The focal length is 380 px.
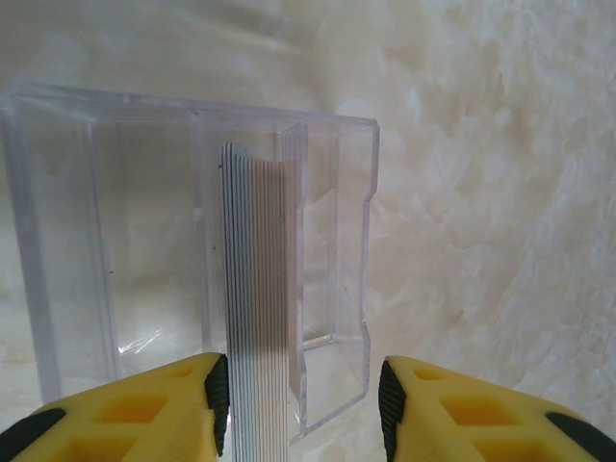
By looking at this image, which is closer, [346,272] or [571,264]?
[346,272]

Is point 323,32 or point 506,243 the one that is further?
point 506,243

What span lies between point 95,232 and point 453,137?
188mm

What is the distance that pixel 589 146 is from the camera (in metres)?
0.304

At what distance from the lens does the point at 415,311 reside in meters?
0.224

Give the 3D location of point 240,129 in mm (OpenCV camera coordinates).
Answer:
(-24, -41, 149)

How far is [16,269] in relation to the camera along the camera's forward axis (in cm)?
11.8

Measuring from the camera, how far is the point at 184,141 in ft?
0.454

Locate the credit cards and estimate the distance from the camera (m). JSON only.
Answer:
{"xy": [258, 290], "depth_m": 0.093}

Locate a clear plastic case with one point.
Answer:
(116, 242)

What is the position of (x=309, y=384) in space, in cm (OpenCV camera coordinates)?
(0.4, 7.5, 19.0)

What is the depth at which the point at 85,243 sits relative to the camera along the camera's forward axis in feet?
0.417

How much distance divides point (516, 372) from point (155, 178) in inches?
12.31

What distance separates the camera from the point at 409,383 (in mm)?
74

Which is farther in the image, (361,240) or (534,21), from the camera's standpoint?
(534,21)

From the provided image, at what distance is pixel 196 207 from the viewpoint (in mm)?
145

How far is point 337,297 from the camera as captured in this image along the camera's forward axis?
0.190 m

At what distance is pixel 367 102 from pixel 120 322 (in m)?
0.142

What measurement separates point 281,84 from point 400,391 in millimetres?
125
